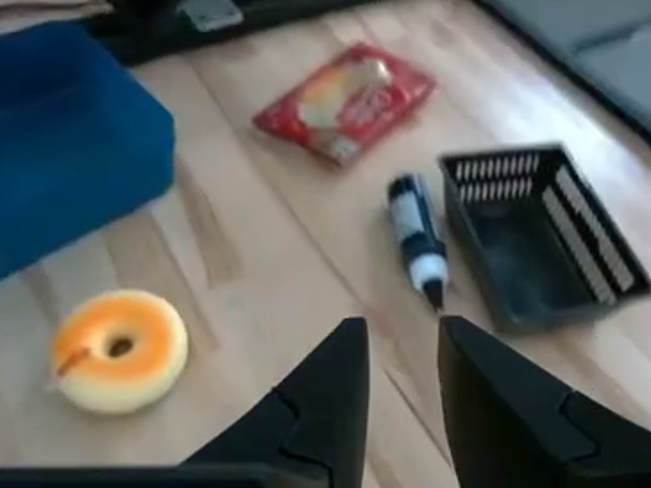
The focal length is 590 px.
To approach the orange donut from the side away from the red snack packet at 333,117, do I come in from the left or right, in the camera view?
left

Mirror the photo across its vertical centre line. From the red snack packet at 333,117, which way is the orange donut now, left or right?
right

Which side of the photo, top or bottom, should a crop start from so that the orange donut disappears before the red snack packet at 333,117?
bottom

